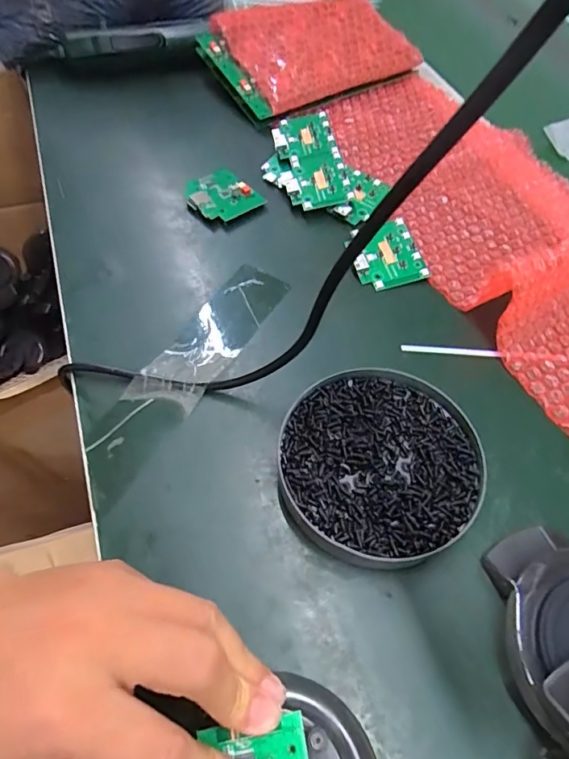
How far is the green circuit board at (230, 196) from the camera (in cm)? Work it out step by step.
Endpoints: (186, 200), (265, 200)
Real span ≈ 6.8 cm
Span in pixels = 265 − 186 = 79 px
Focal length ≈ 490 px
Distance from the camera = focal length × real span ÷ span in pixels = 490 × 6.8 ÷ 79 = 42.2 cm
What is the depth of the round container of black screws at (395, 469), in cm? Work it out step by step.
Endpoints: (277, 469), (486, 469)
Real span ≈ 12.0 cm
Span in pixels = 486 − 277 = 209 px
Distance from the camera = focal length × real span ÷ span in pixels = 490 × 12.0 ÷ 209 = 28.1 cm
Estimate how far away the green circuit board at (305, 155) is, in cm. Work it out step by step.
Endpoints: (299, 115), (324, 208)
Real span ≈ 8.6 cm
Span in pixels = √((324 − 299)² + (208 − 115)²) = 96 px
Distance from the camera = focal length × real span ÷ span in pixels = 490 × 8.6 ÷ 96 = 43.9 cm
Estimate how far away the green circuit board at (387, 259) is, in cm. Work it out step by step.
Endpoints: (387, 221), (417, 282)
Real span ≈ 5.2 cm
Span in pixels = √((417 − 387)² + (282 − 221)²) = 68 px
Distance from the camera = focal length × real span ÷ span in pixels = 490 × 5.2 ÷ 68 = 37.5 cm
